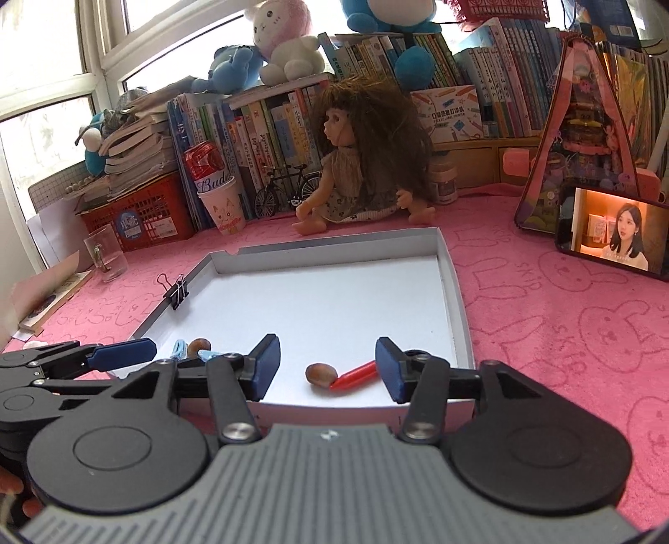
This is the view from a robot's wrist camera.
the spot at pixel <411, 148> vs the spot at pixel <586, 152>, which is further away

Probably the spot at pixel <411, 148>.

Along the optical axis, what's the offset from the spot at pixel <136, 485> to the spot at pixel <248, 206>? No need to be exact.

That's about 0.58 m.

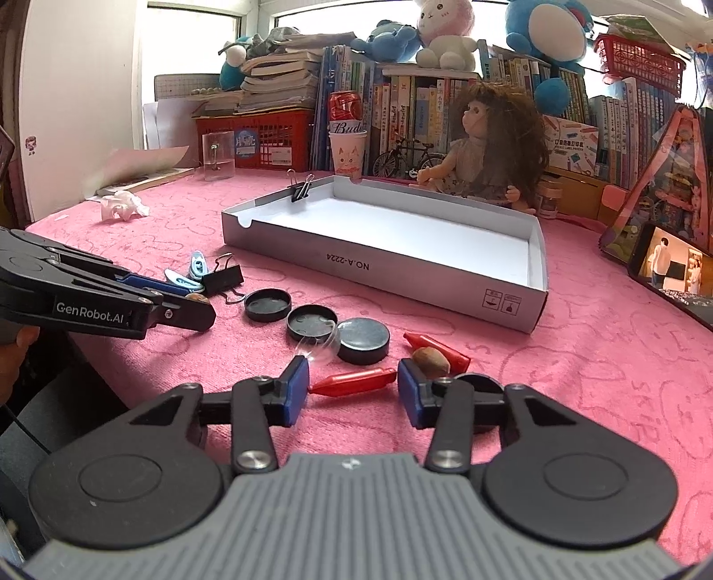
the spot at pixel <379, 270> vs the spot at pixel <359, 73>, which is further away

Probably the spot at pixel <359, 73>.

Along the optical axis, what's the offset from the spot at pixel <492, 304> to the spot at pixel <294, 173>? No need to be exact.

That's about 0.49 m.

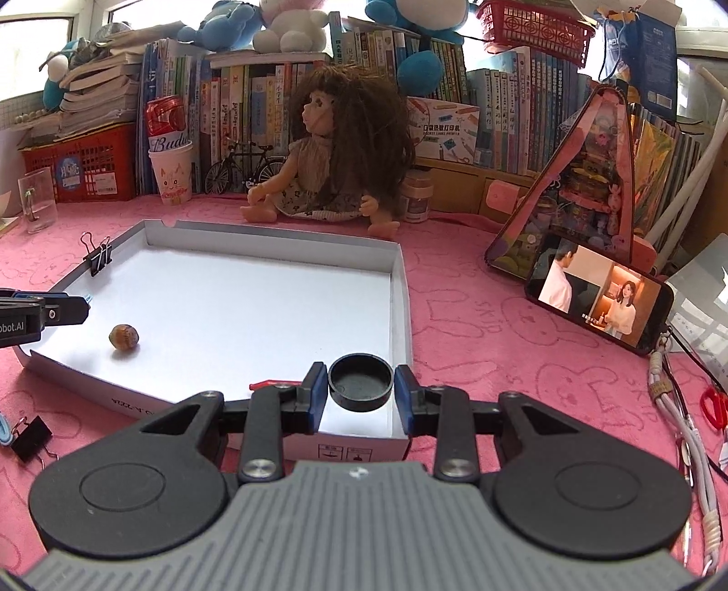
the spot at pixel <400, 151> vs the spot at pixel <249, 263>, which is further away

Probably the spot at pixel <400, 151>.

Along the optical axis, what's the offset from the spot at pixel <225, 534> to the spot at pixel <396, 268>? No need to be exact.

That's about 0.28 m.

